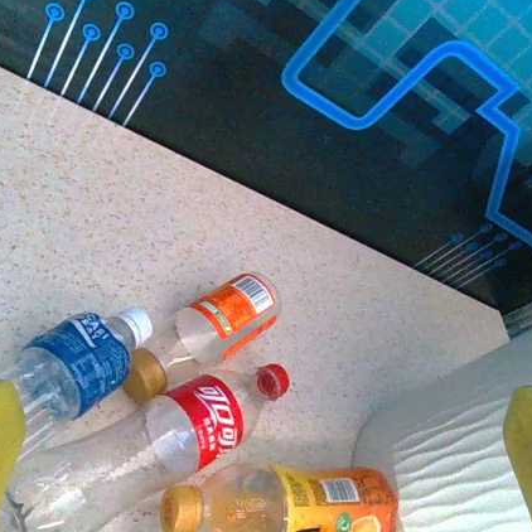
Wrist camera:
Question: which is farther from the gripper fingertips, the orange-drink bottle @ x=288, y=501 or the blue-labelled bottle @ x=80, y=362?
Answer: The orange-drink bottle

Question: Compare the orange-labelled bottle @ x=227, y=313 and the red-labelled bottle @ x=190, y=421: which one is farther from the gripper's fingertips?
Answer: The orange-labelled bottle

